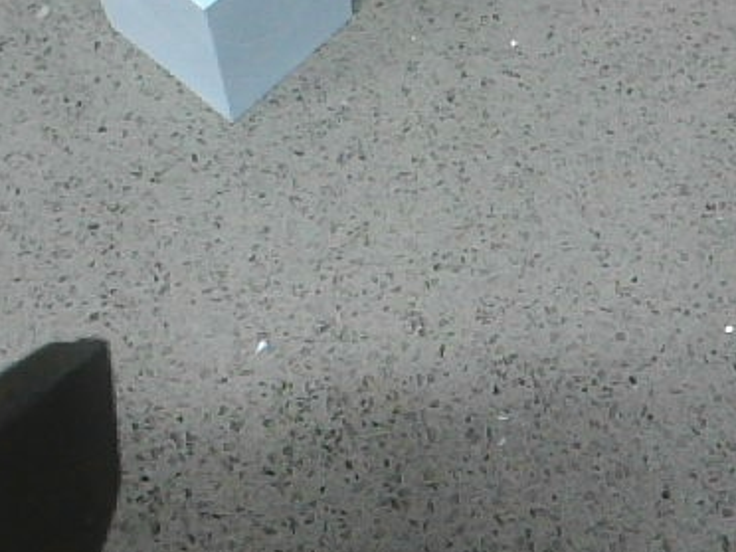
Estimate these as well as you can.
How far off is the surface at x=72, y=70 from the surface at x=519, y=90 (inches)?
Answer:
Approx. 6.0 in
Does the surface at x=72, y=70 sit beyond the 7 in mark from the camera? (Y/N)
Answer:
Y
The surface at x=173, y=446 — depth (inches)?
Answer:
Approx. 11.3 in
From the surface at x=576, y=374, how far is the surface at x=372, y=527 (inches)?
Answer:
Approx. 2.9 in
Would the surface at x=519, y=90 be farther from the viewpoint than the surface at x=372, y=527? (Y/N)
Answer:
Y
